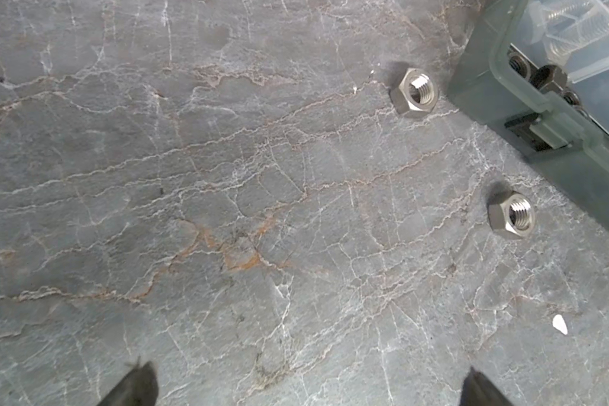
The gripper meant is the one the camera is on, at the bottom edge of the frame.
### Right or left: which way to slide the gripper toward the silver nut at 415,93?
right

### How much up or down, in end-effector terms, separates the jaws' aim from the silver nut at 415,93, in inches? Count down as positive.
-0.7

### From this vantage point, how far off is the silver nut at 415,93, in inches?
9.1

